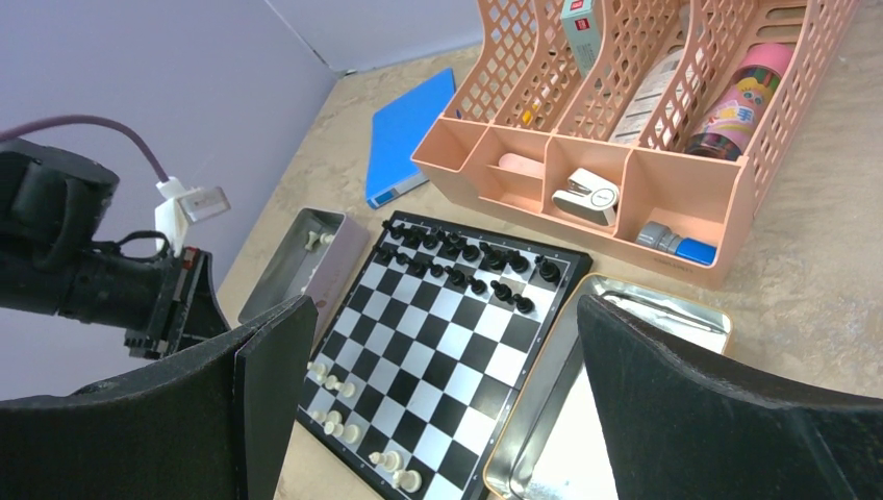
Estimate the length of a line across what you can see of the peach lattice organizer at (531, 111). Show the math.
Actual size ≈ 33.6 cm
Edge pixels: (483, 42), (788, 146)
Apparent size = √((788 − 483)² + (146 − 42)²) = 322 px
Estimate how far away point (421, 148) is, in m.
0.520
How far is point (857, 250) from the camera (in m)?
0.322
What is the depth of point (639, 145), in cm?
36.5
